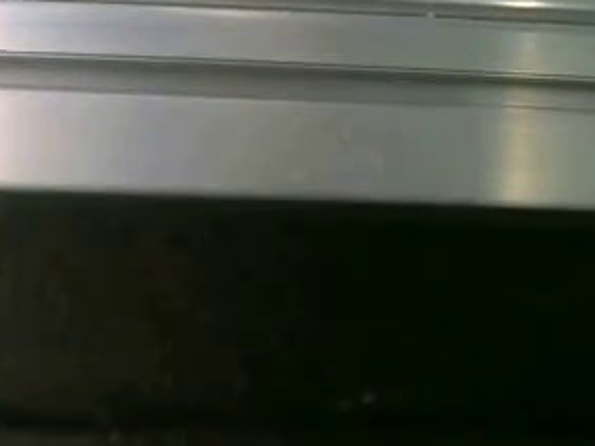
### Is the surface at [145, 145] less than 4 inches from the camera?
No

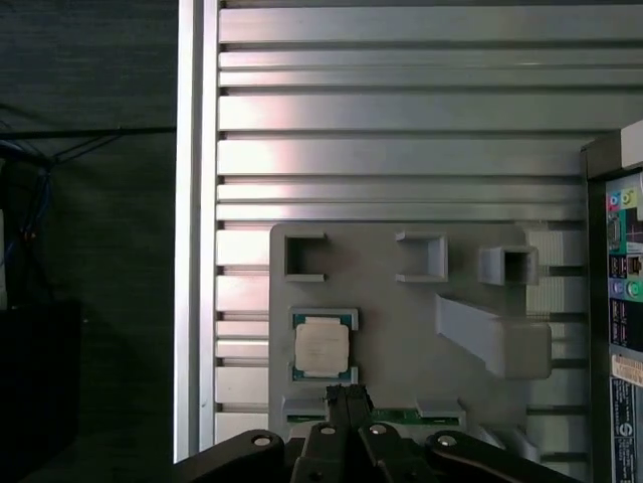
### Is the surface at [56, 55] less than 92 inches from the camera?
Yes

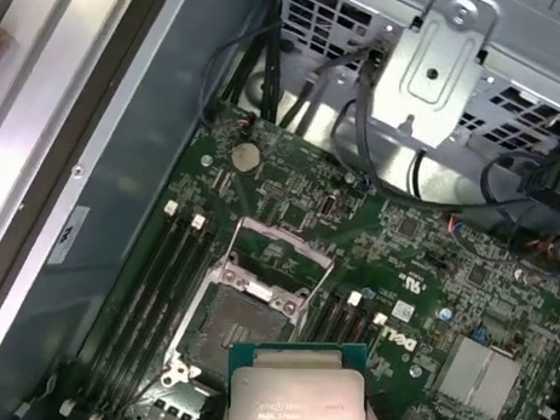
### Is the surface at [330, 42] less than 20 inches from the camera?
Yes

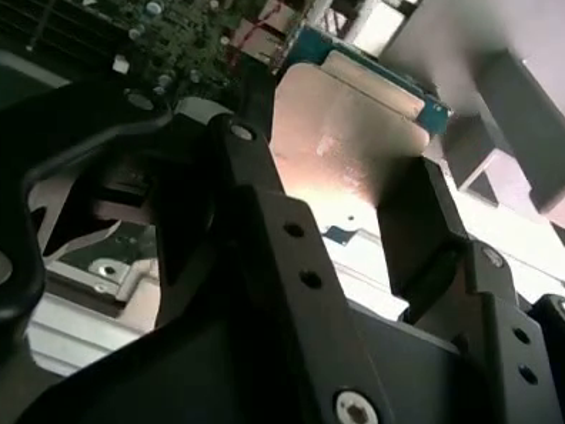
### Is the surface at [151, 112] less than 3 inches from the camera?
No

